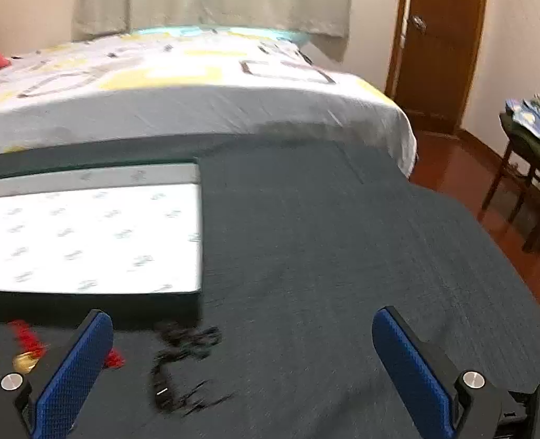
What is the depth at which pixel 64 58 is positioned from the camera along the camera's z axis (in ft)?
3.34

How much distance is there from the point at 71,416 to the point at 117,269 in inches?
8.98

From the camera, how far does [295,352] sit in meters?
0.23

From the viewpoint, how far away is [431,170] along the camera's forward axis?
1756 mm

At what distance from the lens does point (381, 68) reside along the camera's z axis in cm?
196.3

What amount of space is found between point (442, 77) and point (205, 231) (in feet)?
7.91

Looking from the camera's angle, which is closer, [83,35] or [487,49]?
[83,35]

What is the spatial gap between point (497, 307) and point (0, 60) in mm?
2040

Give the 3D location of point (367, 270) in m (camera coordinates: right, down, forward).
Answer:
(0.097, 0.050, 0.307)

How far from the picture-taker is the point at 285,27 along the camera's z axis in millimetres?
1638

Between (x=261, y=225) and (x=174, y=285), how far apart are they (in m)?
0.12

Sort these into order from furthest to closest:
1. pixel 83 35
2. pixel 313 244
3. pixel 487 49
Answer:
1. pixel 487 49
2. pixel 83 35
3. pixel 313 244

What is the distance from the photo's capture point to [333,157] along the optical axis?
539mm

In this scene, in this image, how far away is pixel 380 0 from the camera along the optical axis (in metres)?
1.65

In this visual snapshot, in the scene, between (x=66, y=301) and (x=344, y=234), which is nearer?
(x=66, y=301)

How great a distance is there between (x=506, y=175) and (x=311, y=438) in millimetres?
1669

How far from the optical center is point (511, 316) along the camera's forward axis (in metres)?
0.26

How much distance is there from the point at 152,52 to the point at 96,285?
3.208 feet

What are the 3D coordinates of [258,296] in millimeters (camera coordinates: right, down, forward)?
(-10, 66, 271)

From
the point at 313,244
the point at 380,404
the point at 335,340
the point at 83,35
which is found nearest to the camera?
the point at 380,404

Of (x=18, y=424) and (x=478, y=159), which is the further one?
(x=478, y=159)

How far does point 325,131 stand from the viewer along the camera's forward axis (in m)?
0.60

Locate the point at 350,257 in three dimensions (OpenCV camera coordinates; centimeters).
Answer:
(8.3, 3.8, 32.2)
